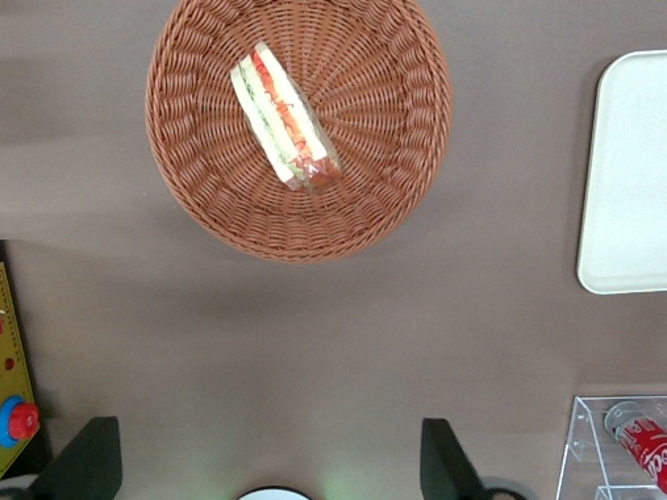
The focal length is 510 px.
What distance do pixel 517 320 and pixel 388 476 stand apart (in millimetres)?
279

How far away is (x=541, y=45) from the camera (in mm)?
531

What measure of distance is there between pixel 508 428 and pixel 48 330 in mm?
603

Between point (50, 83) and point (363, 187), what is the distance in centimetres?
34.7

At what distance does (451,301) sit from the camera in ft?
2.026

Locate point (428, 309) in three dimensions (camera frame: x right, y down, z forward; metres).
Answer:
(0.114, 0.072, 0.620)

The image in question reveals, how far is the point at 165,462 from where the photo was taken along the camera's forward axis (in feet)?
2.228

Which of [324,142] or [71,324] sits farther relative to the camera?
[71,324]

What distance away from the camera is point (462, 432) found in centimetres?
67.7

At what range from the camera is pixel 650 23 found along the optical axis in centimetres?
52.9

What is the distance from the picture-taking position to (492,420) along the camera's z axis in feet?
2.205

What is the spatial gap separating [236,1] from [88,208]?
10.89 inches

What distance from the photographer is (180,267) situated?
592 mm

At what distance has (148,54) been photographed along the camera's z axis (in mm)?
520

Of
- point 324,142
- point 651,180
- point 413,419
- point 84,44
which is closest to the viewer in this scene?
point 324,142

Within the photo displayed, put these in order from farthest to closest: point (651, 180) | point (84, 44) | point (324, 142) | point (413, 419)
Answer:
point (413, 419) → point (651, 180) → point (84, 44) → point (324, 142)

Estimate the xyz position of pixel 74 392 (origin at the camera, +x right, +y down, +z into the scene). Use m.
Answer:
(-0.336, 0.185, 0.641)

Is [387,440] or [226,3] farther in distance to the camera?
[387,440]

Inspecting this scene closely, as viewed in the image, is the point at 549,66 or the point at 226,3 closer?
the point at 226,3

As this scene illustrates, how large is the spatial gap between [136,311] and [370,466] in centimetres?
37.3

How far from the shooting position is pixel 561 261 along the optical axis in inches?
23.84

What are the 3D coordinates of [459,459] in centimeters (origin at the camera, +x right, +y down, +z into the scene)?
(3.0, 5.0, 12.2)
